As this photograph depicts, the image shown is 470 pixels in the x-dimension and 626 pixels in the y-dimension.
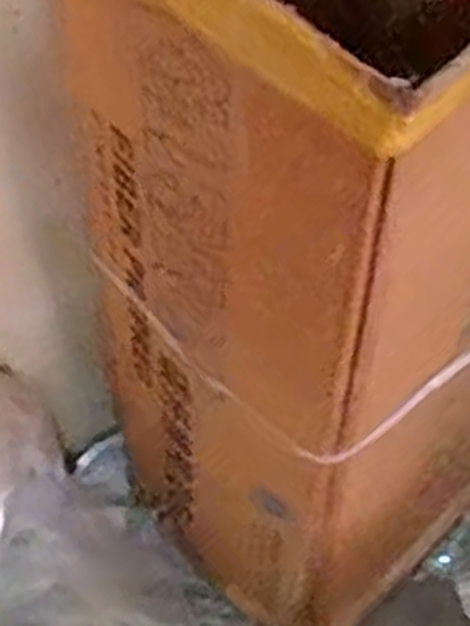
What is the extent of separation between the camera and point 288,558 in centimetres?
149.2

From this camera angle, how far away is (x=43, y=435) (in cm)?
156.0

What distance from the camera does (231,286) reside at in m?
1.077

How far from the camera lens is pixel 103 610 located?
1.525 metres

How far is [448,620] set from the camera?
162.9cm

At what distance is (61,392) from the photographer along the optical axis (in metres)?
1.863

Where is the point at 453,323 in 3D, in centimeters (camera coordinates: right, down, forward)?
(29.9, 1.4, 142.6)

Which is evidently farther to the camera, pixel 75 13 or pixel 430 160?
pixel 430 160

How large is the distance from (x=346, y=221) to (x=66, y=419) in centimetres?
115.1

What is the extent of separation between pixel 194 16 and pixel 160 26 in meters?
0.049

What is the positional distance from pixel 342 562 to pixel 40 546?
42.3 centimetres

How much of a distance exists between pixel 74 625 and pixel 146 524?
0.419 m

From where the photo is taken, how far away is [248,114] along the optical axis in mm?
851

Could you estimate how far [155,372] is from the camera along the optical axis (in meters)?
1.415

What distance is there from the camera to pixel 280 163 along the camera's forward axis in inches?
33.77

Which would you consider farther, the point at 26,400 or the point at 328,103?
the point at 26,400

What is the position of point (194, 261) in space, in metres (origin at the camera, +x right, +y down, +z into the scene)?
(-0.042, -0.054, 1.105)

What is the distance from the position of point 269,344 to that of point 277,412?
0.118 m

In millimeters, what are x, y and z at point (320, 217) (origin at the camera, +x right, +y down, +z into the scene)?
(71, -79, 868)

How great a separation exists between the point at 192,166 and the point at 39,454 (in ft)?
2.294

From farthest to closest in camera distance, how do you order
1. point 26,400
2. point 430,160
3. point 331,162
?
point 26,400
point 430,160
point 331,162

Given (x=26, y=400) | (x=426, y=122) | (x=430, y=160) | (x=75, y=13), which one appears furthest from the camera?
(x=26, y=400)

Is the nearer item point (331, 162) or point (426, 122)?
point (426, 122)
